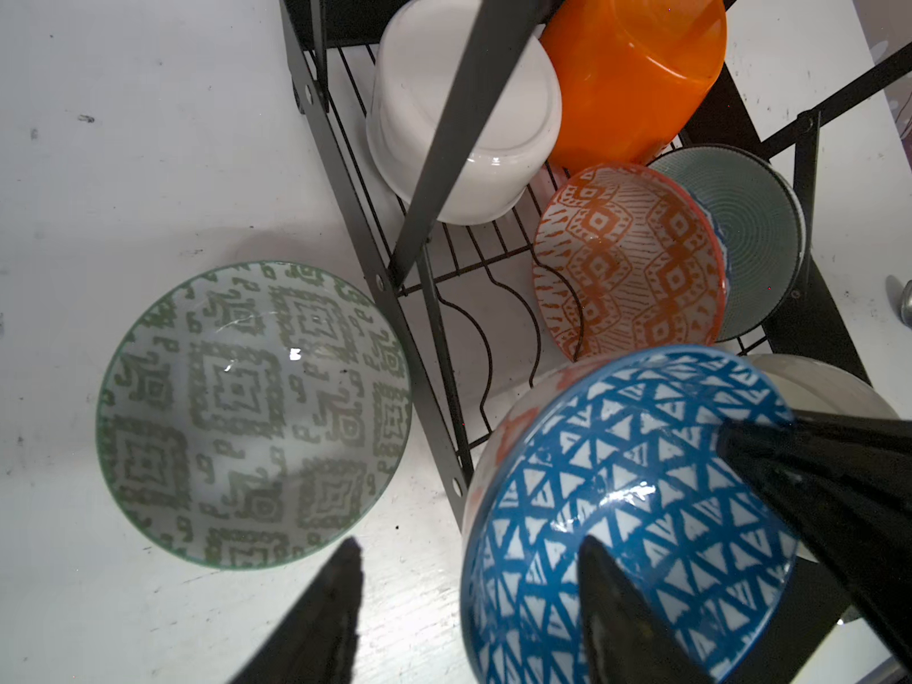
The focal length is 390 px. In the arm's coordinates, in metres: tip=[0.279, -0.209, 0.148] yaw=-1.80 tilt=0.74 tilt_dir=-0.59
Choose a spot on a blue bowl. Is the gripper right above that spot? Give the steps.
Blue bowl: pixel (627, 514)
Where the gripper would land: (464, 556)
Error right in the picture ≈ 0.084 m
Error up in the picture ≈ -0.005 m (as if seen from straight overhead; perspective puts the point's pixel above the landing spot)
Picture right, in the arm's axes = (cos(yaw), sin(yaw)) = (cos(-1.80), sin(-1.80)) = (-0.227, -0.974)
Picture up, in the arm's axes = (-sin(yaw), cos(yaw)) = (0.974, -0.227)
Move = error right * picture right + error up * picture up = 0.084 * (-0.227, -0.974) + (-0.005) * (0.974, -0.227) = (-0.024, -0.081) m
Target = tip + move = (0.279, -0.209) + (-0.024, -0.081) = (0.255, -0.290) m
Length of the move = sqrt((-0.024)^2 + (-0.081)^2) = 0.084 m
Lined up (within 0.02 m)? 0.084 >= 0.02, so no
